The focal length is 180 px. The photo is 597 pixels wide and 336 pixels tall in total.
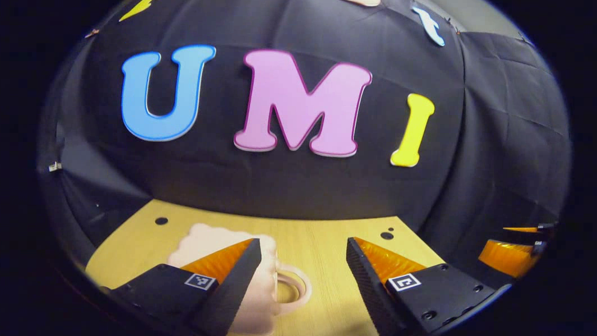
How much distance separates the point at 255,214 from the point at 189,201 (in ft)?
0.898

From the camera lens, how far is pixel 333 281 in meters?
0.409

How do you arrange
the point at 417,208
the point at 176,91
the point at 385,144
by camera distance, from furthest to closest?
the point at 417,208 → the point at 385,144 → the point at 176,91

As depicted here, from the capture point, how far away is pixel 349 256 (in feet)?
0.423

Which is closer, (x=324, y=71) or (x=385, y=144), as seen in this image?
(x=324, y=71)

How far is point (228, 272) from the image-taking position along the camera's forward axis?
86 mm

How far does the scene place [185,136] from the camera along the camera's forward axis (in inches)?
16.61

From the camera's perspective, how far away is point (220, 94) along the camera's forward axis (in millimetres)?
378

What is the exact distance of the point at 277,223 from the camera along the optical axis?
25.54 inches

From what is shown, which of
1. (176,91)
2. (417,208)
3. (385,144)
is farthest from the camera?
(417,208)

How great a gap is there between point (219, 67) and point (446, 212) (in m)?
1.113

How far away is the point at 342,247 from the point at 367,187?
253 mm

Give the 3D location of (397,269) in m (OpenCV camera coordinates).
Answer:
(0.058, 0.070, 0.079)

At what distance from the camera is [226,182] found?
1.769 ft

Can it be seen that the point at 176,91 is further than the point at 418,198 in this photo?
No

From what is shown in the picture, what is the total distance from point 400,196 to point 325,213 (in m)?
0.319

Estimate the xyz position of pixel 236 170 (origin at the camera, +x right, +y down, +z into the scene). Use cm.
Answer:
(-18.4, 0.9, 51.2)

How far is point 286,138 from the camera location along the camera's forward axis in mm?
457

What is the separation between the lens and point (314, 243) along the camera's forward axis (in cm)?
57.0

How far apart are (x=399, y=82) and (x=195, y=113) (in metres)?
0.569

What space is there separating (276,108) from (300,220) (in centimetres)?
47.0

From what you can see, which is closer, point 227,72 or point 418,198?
point 227,72

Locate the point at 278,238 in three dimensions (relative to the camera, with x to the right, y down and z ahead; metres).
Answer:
(-0.071, 0.279, 0.577)
